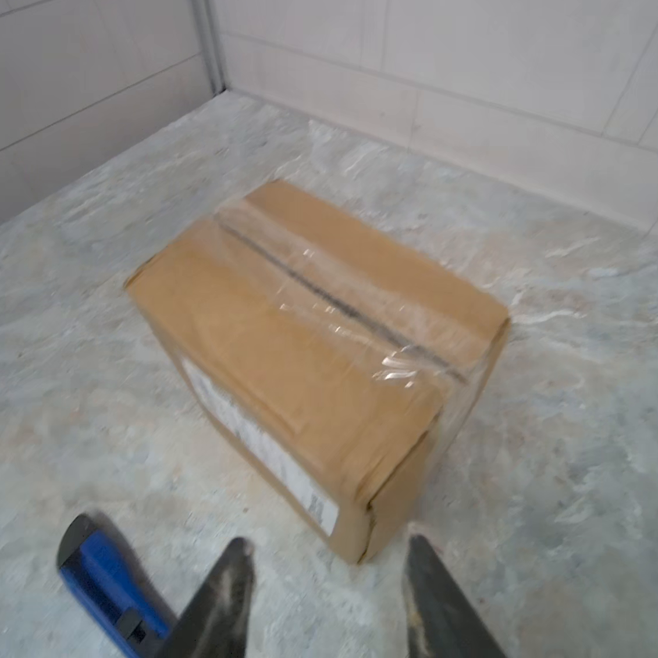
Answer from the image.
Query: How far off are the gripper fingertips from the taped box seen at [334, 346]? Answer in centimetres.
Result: 10.4
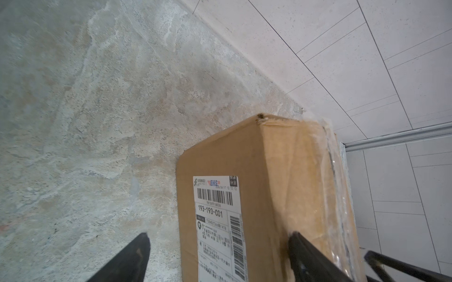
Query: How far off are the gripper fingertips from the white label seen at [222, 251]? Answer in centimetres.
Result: 4.6
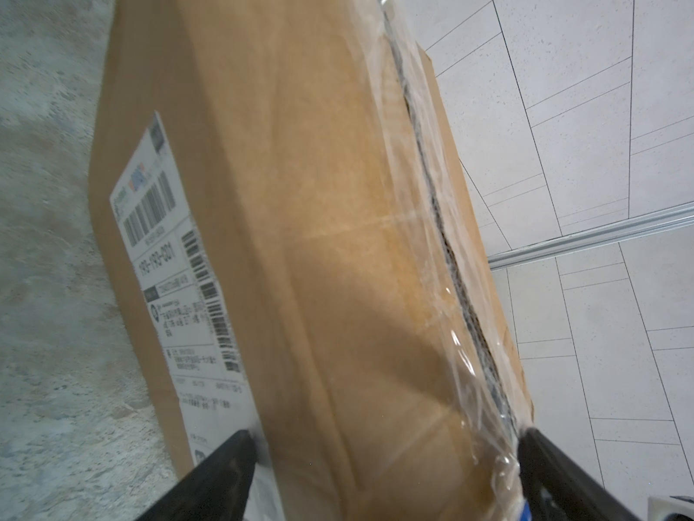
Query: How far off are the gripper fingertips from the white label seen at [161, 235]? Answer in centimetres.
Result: 10.2
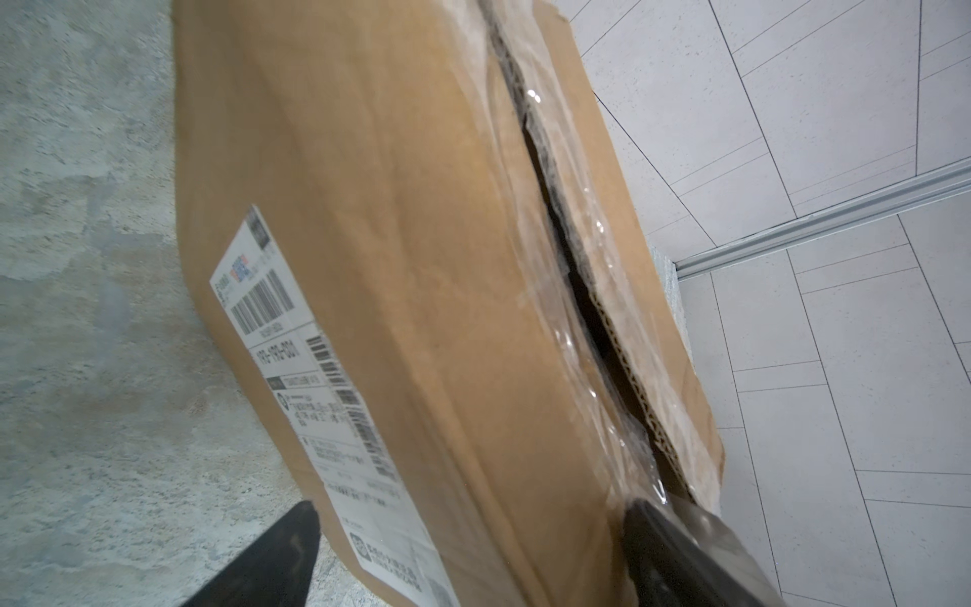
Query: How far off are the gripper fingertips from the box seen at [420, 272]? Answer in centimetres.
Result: 6.6
